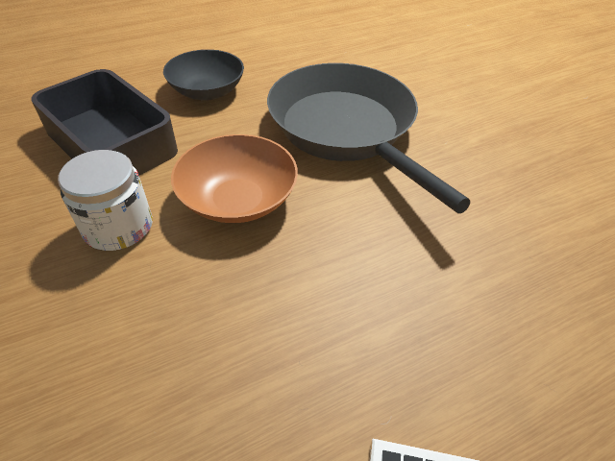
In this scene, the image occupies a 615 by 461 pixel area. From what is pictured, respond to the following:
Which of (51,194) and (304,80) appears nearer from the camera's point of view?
(51,194)

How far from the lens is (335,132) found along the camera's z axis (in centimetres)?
73.7

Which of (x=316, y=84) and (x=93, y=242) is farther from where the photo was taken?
(x=316, y=84)

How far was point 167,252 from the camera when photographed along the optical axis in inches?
22.36

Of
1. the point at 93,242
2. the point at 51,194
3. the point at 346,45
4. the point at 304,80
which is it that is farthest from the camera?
the point at 346,45

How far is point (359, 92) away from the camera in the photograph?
0.812 meters

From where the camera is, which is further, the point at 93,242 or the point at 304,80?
the point at 304,80

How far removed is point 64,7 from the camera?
3.375ft

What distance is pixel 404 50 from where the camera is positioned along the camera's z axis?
3.076 ft

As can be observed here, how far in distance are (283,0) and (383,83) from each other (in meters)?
0.461

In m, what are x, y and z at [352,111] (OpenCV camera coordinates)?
(0.076, -0.203, 0.777)

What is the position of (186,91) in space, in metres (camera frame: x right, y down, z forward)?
(-0.198, -0.228, 0.748)

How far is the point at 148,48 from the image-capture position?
91.2cm

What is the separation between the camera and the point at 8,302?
20.22 inches

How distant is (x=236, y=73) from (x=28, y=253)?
1.493ft

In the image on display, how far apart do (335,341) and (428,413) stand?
0.116 meters

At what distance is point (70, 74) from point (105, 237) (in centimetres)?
46.4

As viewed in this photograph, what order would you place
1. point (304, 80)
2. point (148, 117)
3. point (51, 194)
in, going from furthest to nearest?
point (304, 80), point (148, 117), point (51, 194)

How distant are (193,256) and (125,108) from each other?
0.349 m

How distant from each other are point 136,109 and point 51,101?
0.127m

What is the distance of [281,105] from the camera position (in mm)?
758

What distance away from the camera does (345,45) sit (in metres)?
0.944

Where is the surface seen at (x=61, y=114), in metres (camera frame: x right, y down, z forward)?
(-0.396, -0.186, 0.729)
